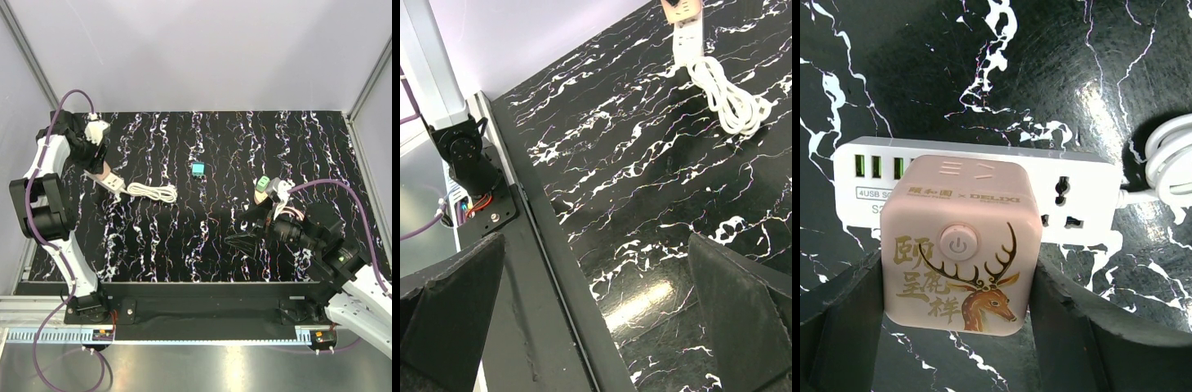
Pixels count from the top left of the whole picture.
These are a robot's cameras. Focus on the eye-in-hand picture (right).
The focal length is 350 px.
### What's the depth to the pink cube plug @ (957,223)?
The depth is 11.9 centimetres.

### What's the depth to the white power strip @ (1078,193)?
The depth is 19.1 centimetres.

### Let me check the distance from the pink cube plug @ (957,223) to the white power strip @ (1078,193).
It comes to 9.9 centimetres.

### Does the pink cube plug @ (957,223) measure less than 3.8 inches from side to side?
yes

